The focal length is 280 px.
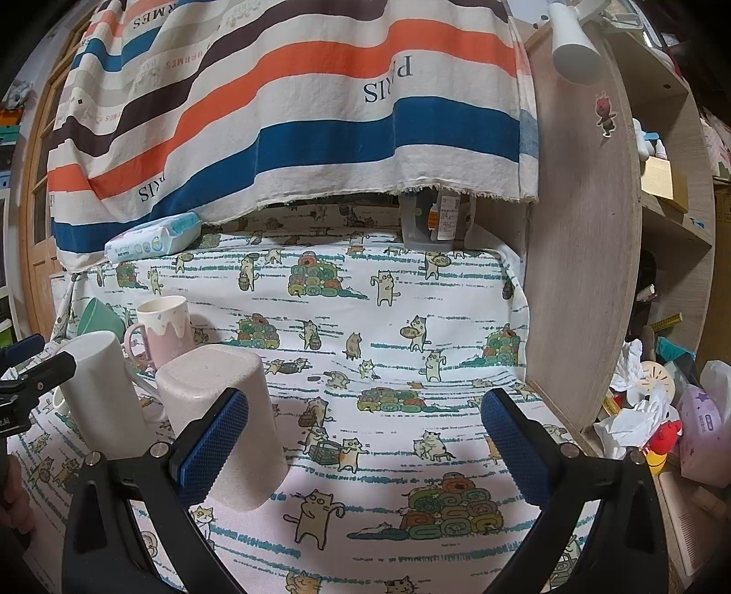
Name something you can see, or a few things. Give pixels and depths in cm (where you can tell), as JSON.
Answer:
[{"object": "wooden panel", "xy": [580, 274], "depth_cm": 23.8}, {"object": "clear container", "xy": [430, 220]}]

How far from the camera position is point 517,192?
30.1cm

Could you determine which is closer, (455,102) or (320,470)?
(320,470)

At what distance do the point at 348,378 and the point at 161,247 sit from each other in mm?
384

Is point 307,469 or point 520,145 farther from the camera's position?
point 520,145

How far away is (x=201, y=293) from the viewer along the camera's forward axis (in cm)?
39.3

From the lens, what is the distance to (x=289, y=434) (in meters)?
0.239

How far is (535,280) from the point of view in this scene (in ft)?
1.105

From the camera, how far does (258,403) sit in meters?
0.160

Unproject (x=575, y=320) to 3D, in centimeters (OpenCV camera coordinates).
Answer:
(23.3, 1.3, 24.8)

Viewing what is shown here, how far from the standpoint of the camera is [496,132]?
0.268 m

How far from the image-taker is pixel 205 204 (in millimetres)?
427

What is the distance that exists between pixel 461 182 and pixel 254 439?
1.036 ft

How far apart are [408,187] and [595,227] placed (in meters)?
0.213

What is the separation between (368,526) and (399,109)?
40.6 cm

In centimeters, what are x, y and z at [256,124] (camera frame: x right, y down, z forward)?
(-15.8, -26.8, 32.4)

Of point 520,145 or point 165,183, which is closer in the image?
point 520,145

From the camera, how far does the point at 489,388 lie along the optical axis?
1.102ft
